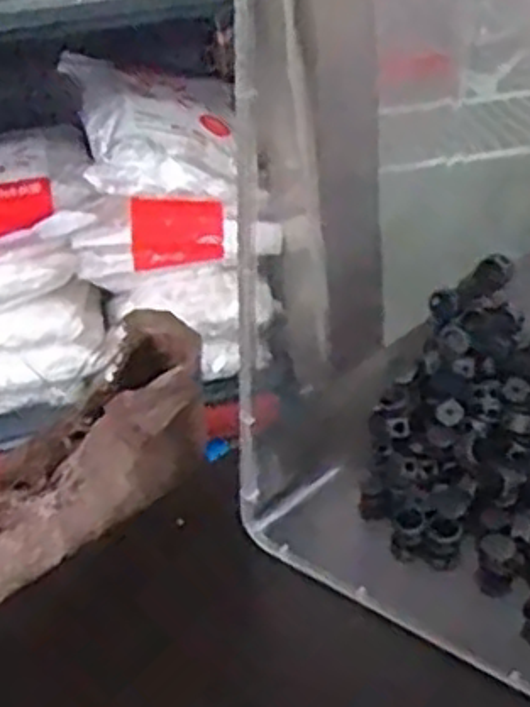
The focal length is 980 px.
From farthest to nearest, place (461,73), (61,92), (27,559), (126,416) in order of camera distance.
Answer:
(61,92)
(461,73)
(126,416)
(27,559)

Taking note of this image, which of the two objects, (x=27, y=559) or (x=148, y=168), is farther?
(x=148, y=168)

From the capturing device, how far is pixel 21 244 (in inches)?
34.86

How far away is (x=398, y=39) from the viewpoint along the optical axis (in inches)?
33.21

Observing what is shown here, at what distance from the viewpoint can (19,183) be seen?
0.936 metres

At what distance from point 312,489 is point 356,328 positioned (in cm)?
32.1

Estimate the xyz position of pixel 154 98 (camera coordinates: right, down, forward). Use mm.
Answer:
(-105, -244, 928)

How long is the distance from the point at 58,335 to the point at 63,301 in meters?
0.033

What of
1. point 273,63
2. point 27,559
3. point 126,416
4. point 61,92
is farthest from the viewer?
point 61,92

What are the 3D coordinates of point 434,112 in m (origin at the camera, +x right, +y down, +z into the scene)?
(0.161, -0.230, 0.915)

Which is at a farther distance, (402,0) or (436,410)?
(402,0)

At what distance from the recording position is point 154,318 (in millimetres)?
625

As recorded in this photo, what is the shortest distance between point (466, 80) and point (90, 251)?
39.1 centimetres

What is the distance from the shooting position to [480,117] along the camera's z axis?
937 millimetres

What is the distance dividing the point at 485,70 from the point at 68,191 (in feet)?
1.360

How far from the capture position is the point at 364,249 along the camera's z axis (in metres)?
0.760

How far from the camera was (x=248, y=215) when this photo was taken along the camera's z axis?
93.3 centimetres

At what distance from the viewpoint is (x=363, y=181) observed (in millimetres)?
720

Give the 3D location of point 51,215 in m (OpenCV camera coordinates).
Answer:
(-0.192, -0.125, 0.885)

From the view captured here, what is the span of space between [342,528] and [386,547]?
0.024 m

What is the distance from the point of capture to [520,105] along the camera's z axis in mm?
944

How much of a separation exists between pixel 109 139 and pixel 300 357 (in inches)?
11.83

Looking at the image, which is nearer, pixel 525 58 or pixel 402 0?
pixel 402 0
